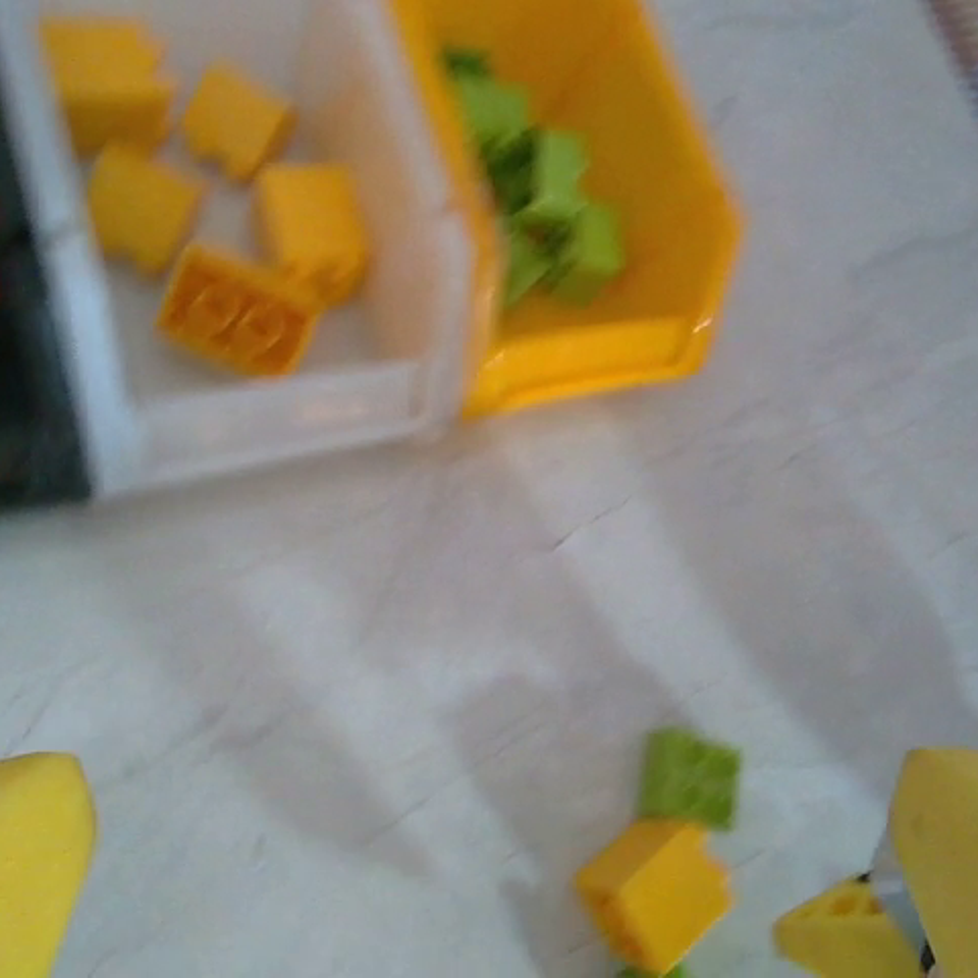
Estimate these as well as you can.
Input: Drawing a vertical divider line midway between the glossy yellow-orange brick at (655, 891) and the yellow brick at (239, 123), which side of it is the yellow brick at (239, 123) on, left or right?
Output: left
Input: Suppose someone exchanges the positions of the green brick at (691, 773) and the yellow brick at (239, 123); where would the yellow brick at (239, 123) sit relative to the green brick at (691, 773) in the photo, right or left?
Output: right
Input: To drag the green brick at (691, 773) away from the centre of the photo, which way should it be pulled, left or right?
Output: right
Input: If air were blown at the glossy yellow-orange brick at (655, 891) from the outside inward toward the photo's middle, which way would the glossy yellow-orange brick at (655, 891) be pushed, left or right?
Output: left
